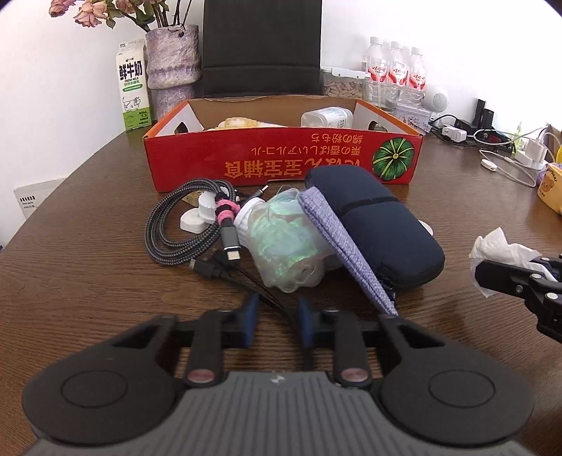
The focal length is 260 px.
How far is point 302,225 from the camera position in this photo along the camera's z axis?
0.153 metres

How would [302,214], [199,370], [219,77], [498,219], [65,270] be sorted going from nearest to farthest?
[199,370] → [302,214] → [65,270] → [498,219] → [219,77]

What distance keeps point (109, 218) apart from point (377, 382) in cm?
29.5

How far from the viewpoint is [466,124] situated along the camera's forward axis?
1.914ft

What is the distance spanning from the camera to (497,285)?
12.5 centimetres

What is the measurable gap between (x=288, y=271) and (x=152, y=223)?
145mm

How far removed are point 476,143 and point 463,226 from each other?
0.516m

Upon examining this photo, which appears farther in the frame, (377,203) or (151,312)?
(377,203)

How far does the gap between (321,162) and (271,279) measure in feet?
0.570

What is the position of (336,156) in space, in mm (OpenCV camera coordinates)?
(64, -88, 280)

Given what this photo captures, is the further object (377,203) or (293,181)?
(293,181)

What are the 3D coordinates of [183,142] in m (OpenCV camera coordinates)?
(-0.099, -0.096, 0.249)

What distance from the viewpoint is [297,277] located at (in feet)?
0.511

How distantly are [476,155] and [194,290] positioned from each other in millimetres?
654

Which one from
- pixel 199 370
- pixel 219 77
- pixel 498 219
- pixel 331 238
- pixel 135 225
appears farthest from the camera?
pixel 219 77

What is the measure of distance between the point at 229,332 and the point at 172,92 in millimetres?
584

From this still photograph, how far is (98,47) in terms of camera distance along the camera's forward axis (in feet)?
1.510

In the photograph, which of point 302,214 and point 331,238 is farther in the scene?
point 302,214

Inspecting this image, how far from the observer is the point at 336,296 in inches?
7.09

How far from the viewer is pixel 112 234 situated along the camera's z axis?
0.751 feet

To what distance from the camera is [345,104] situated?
17.61 inches

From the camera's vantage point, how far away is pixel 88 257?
0.202 m

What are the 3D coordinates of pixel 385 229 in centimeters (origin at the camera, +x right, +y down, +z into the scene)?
(7.4, -0.4, 17.2)
